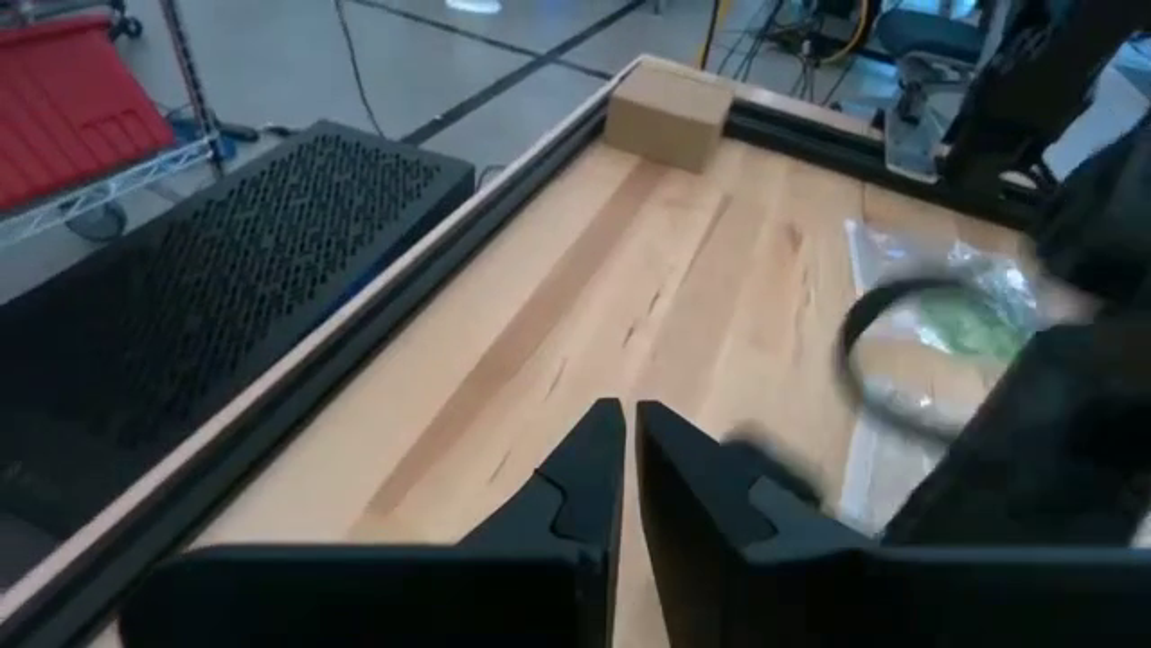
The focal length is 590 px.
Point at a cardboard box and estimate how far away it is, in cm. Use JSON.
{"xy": [669, 107], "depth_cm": 54.7}
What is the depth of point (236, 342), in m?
0.52
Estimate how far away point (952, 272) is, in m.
0.50
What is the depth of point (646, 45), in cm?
312.7
